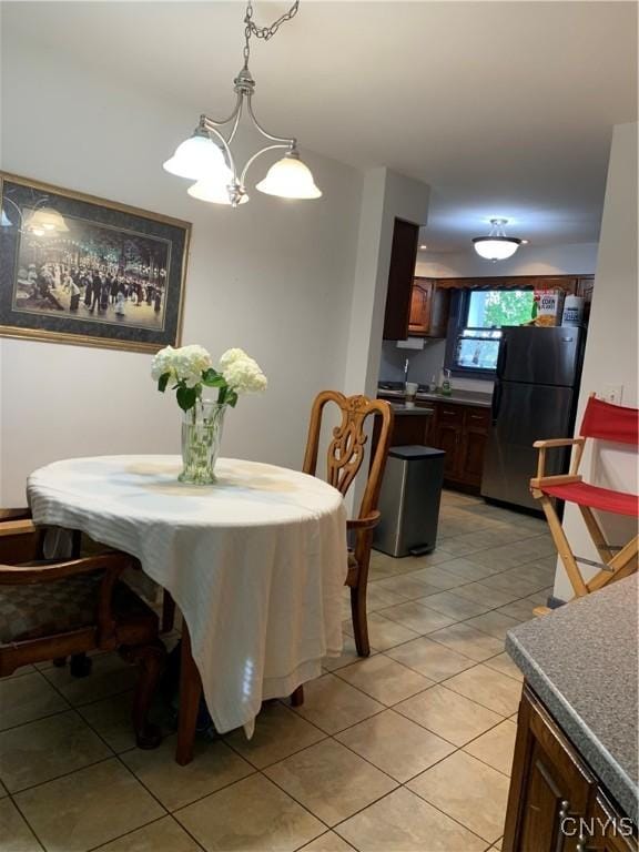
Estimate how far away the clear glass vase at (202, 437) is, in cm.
205.3
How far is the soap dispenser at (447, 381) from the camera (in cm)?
676.0
